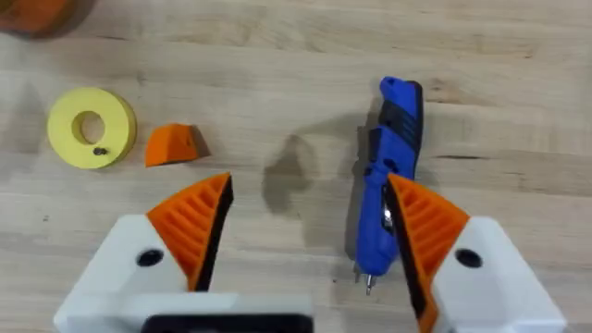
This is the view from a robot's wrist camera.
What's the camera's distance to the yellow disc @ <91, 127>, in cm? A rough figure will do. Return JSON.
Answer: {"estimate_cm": 38}
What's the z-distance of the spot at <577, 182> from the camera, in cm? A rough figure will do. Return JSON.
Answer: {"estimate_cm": 38}
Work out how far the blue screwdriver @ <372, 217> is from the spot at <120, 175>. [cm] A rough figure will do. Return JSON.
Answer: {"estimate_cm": 28}
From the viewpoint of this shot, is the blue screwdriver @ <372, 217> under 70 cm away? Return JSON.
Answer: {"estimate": true}
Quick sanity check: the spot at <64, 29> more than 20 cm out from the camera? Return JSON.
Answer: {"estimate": true}
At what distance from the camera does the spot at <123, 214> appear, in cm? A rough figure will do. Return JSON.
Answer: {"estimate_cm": 39}
